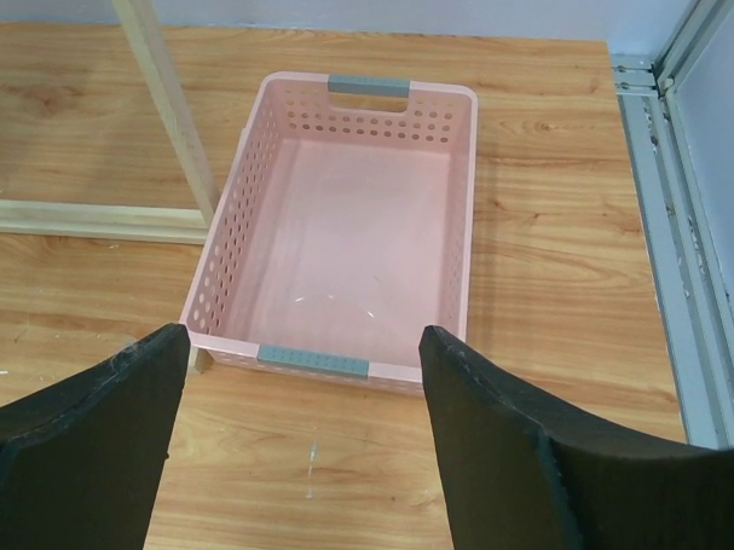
Input: Can you see whether the surface at (x=522, y=525) or the surface at (x=285, y=242) is farther from the camera? Use a full sentence.
Output: Of the surface at (x=522, y=525) and the surface at (x=285, y=242), the one with the larger depth is the surface at (x=285, y=242).
Input: Can you see whether the surface at (x=323, y=296) or the surface at (x=410, y=383) is farther from the camera? Use a full sentence.
Output: Of the surface at (x=323, y=296) and the surface at (x=410, y=383), the one with the larger depth is the surface at (x=323, y=296).
Input: Can you see whether the surface at (x=376, y=275) or the surface at (x=35, y=140) is farther from the camera? Use a full sentence.
Output: Of the surface at (x=376, y=275) and the surface at (x=35, y=140), the one with the larger depth is the surface at (x=35, y=140).
